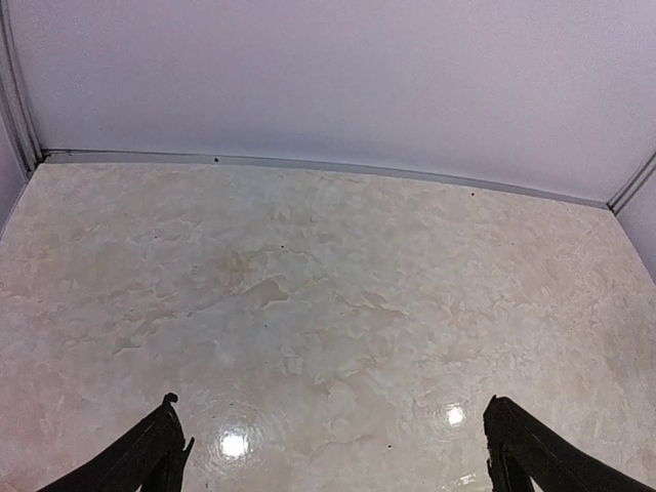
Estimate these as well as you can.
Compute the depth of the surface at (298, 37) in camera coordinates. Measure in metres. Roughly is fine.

about 0.37 m

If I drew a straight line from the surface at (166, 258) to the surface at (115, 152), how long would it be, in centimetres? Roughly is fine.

about 22 cm

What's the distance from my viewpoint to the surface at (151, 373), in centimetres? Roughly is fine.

about 27 cm

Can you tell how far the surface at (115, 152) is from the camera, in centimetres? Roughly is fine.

about 44 cm

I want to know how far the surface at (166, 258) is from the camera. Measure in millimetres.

about 347 mm

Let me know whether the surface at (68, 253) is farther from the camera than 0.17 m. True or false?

true

